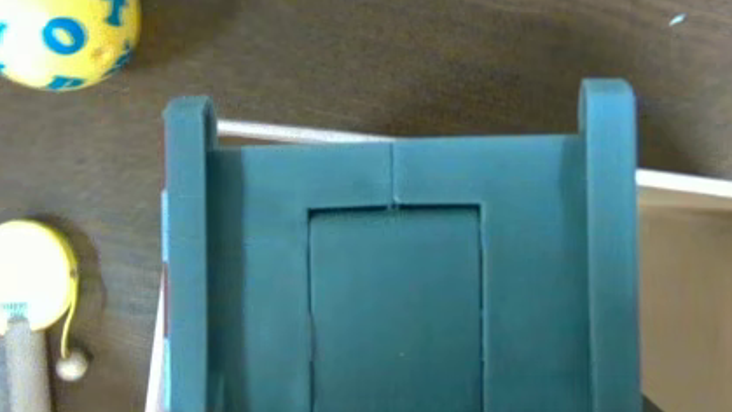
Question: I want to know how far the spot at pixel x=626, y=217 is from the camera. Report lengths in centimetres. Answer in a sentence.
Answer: The spot at pixel x=626, y=217 sits 6.7 cm from the camera.

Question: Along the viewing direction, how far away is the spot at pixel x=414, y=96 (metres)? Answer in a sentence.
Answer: The depth of the spot at pixel x=414, y=96 is 0.245 m.

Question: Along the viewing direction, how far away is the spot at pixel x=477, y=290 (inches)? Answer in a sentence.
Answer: The z-distance from the camera to the spot at pixel x=477, y=290 is 2.8 in.

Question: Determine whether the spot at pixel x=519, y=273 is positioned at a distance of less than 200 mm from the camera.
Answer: yep

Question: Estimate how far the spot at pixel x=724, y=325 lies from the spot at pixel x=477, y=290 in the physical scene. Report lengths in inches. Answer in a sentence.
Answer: Measured in 3D, the distance from the spot at pixel x=477, y=290 to the spot at pixel x=724, y=325 is 8.0 in.

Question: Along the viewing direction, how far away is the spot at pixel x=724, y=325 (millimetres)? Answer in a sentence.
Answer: Looking through the camera, the spot at pixel x=724, y=325 is about 220 mm away.

